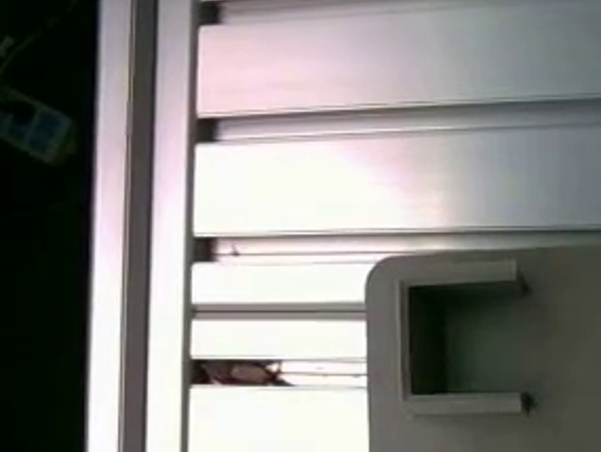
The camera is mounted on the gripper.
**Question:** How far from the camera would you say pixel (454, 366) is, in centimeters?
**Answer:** 23.8

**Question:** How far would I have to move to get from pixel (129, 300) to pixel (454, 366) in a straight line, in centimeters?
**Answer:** 10.8

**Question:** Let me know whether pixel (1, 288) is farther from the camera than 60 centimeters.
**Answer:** Yes

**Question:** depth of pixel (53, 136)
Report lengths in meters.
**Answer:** 1.325

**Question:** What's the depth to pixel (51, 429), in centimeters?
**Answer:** 124.7

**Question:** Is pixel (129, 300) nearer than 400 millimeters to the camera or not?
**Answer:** Yes

